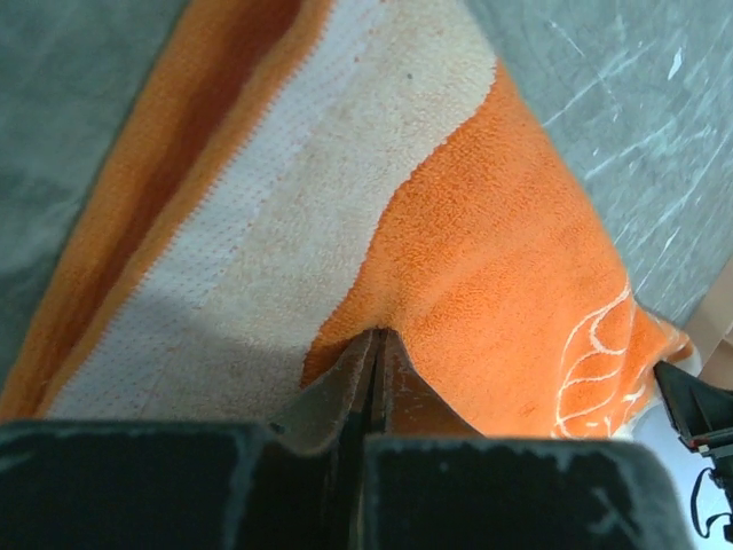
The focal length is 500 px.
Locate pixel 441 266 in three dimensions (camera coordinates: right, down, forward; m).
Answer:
(0.023, -0.003, 0.149)

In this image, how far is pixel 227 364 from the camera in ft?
0.370

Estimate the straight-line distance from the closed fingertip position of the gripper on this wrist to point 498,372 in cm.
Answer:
8.9

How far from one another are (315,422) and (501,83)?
3.97 inches

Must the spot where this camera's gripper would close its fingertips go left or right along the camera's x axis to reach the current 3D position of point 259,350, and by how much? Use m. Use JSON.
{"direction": "left", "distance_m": 0.029}

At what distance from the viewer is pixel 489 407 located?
0.226 meters

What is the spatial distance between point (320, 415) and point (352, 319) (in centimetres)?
5.3

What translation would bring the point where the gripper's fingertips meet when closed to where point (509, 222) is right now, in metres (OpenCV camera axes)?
(0.043, -0.036, 0.012)

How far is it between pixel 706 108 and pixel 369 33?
0.258 meters

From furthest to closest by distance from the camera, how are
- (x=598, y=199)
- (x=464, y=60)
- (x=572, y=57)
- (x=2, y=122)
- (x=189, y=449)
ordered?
(x=598, y=199) > (x=572, y=57) > (x=464, y=60) > (x=2, y=122) > (x=189, y=449)

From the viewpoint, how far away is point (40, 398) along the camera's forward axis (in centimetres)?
9.3

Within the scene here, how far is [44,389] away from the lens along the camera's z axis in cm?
9.3

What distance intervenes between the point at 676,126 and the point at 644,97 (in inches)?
2.41

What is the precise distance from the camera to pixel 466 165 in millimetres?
136

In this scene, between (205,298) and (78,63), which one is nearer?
(78,63)

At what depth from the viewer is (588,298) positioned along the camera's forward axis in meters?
0.237

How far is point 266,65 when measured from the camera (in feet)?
0.294

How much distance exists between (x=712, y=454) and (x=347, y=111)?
575 mm

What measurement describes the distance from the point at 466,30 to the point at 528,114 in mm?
39

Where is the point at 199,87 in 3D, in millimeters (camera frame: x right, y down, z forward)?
(-28, -32, 86)

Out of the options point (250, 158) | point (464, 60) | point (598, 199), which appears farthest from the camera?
point (598, 199)

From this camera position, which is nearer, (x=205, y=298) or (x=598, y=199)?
(x=205, y=298)

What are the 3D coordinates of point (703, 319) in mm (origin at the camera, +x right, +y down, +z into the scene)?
(429, 56, 596)

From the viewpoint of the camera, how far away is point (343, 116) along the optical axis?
103mm

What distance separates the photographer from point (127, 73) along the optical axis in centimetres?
8.0

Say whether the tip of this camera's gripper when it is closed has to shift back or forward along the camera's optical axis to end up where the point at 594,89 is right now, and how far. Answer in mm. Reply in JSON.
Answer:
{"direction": "forward", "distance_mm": 26}
